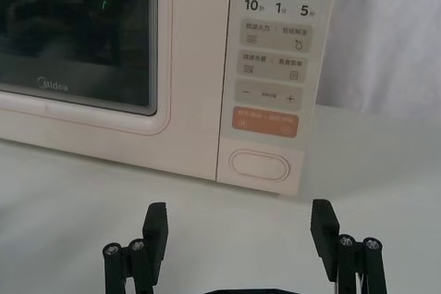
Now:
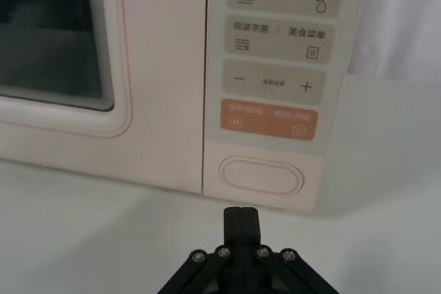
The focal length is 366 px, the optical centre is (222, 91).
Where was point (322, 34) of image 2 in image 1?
[300, 63]
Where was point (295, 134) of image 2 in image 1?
[283, 133]
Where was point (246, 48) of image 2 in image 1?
[251, 71]
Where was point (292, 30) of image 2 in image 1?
[281, 60]
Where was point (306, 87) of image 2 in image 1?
[290, 99]
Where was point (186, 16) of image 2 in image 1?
[212, 49]
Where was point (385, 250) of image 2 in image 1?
[350, 225]
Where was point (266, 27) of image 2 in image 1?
[264, 58]
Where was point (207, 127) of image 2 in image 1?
[222, 127]
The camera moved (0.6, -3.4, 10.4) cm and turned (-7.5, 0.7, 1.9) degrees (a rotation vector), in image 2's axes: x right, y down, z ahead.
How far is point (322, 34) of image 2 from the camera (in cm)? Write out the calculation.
Match in image 1: (300, 63)
Lens distortion: small
With the camera's turn undone = (300, 63) rotated by (7.5, -0.7, -1.9) degrees = (295, 12)
Parallax in x = 295 − 322 = -27 px
Pixels from centre = 295 − 222 = 73 px
Depth = (focal length × move right − pixels from centre × move ahead) ÷ parallax = (366 × 0.6 − 73 × 10.4) ÷ (-27) = (219.6 − 759.2) ÷ (-27) = -539.6 ÷ (-27) = 20.0 cm
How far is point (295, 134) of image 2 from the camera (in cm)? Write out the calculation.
Match in image 1: (283, 133)
Lens distortion: small
With the camera's turn undone = (283, 133) rotated by (7.5, -0.7, -1.9) degrees = (279, 83)
Parallax in y = 83 − 134 = -51 px
Pixels from centre = 83 − 91 = -8 px
Depth = (focal length × move down − pixels from centre × move ahead) ÷ parallax = (366 × (-3.4) − (-8) × 10.4) ÷ (-51) = (-1244.4 − (-83.2)) ÷ (-51) = -1161.2 ÷ (-51) = 22.8 cm
